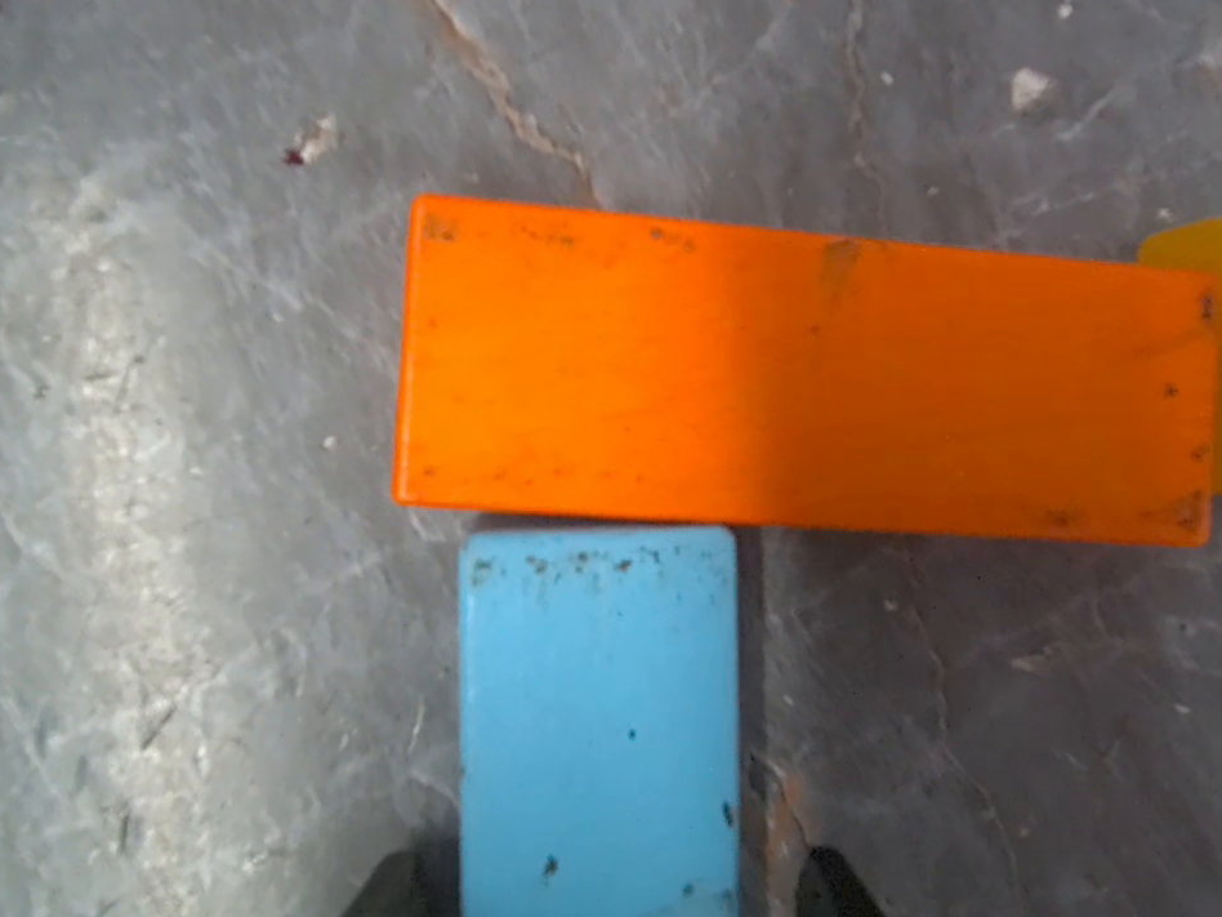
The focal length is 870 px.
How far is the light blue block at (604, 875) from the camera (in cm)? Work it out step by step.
Actual size: about 2.9 cm
Endpoints: (460, 875), (740, 875)
Size in pixels = 740 - 460 = 280 px
Distance from the camera = focal length * actual size / size in pixels = 870 * 2.9 / 280 = 9.0 cm
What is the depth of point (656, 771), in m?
0.090
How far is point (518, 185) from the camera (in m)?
0.101
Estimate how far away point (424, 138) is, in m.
0.100
